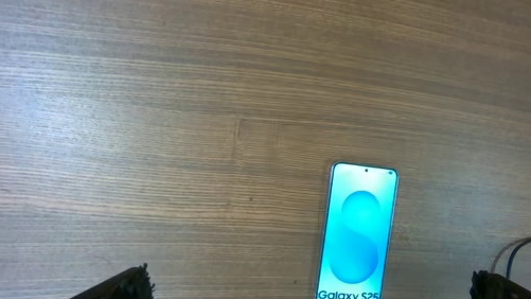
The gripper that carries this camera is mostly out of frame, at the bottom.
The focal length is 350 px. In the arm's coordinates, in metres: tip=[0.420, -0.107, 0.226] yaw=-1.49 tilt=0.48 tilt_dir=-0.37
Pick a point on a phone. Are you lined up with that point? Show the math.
Phone: pixel (364, 183)
Going straight down, the gripper lands at: (261, 196)
Gap right in the image ≈ 0.101 m
Gap up in the image ≈ 0.012 m
Image right, in the arm's axes = (cos(yaw), sin(yaw)) = (cos(-1.49), sin(-1.49)) = (0.081, -0.997)
Image up, in the arm's axes = (-sin(yaw), cos(yaw)) = (0.997, 0.081)
Move = gap right * image right + gap up * image up = 0.101 * (0.081, -0.997) + 0.012 * (0.997, 0.081) = (0.020, -0.100) m
New position = tip + move = (0.420, -0.107) + (0.020, -0.100) = (0.440, -0.207) m
Length of the move = sqrt(0.020^2 + (-0.100)^2) = 0.102 m
Lined up (within 0.02 m)? 0.102 >= 0.02, so no
